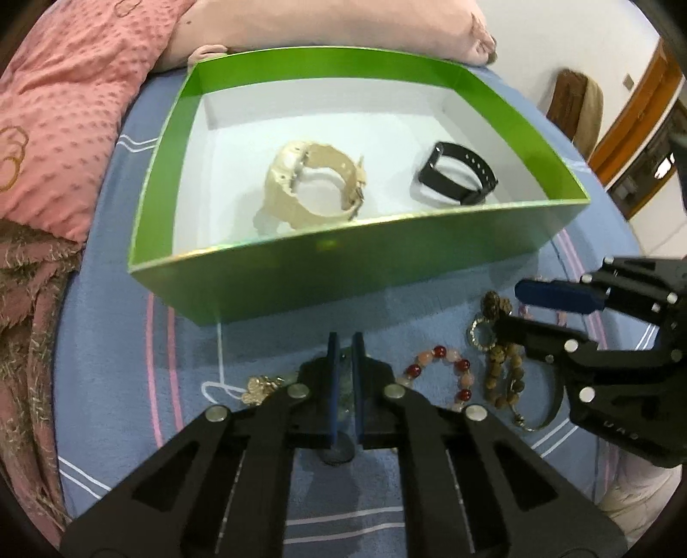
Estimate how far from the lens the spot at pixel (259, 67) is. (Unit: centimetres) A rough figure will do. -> Around 17 cm
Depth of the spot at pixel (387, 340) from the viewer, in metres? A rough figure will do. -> Around 0.14 m
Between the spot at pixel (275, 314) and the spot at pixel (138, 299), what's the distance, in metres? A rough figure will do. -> Around 0.09 m
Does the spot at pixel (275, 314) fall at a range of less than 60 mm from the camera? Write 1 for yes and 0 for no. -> 0
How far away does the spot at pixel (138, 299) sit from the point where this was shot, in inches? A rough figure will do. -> Around 5 in
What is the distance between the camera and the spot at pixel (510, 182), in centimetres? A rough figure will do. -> Around 21 cm
